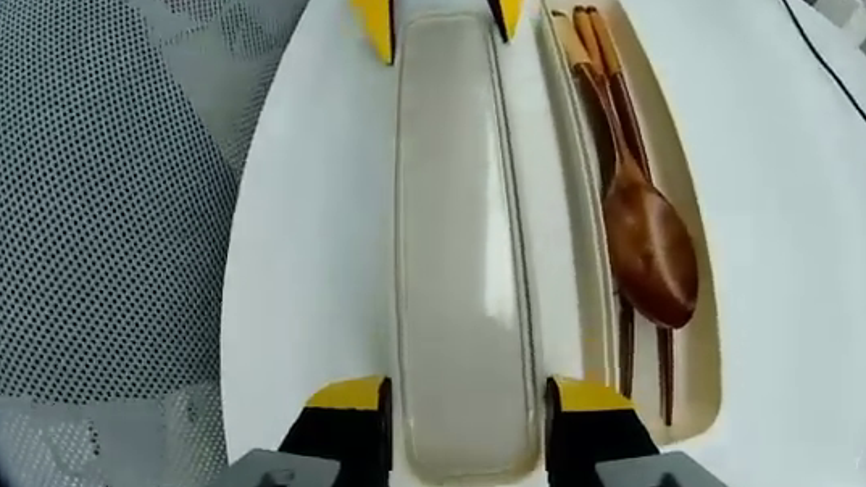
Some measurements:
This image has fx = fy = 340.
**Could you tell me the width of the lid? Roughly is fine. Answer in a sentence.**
The span of the lid from edge to edge is 5 cm.

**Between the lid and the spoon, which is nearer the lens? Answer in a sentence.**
Comparing the spoon and the lid, the smaller distance from the camera belongs to the spoon.

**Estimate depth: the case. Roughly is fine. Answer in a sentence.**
The distance from the camera to the case is 11 cm.

